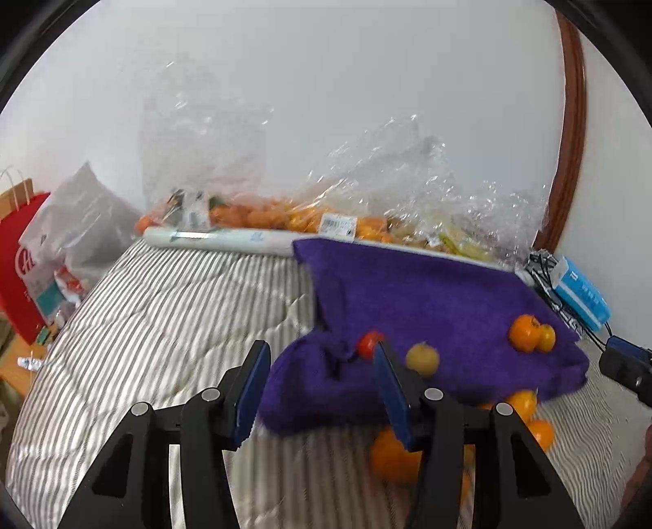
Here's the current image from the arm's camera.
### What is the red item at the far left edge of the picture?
A red bag

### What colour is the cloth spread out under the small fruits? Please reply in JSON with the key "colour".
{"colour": "purple"}

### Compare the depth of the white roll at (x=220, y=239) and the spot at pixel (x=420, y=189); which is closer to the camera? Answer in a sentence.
Out of the white roll at (x=220, y=239) and the spot at pixel (x=420, y=189), closest to the camera is the white roll at (x=220, y=239).

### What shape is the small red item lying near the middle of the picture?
It is round, like a little ball.

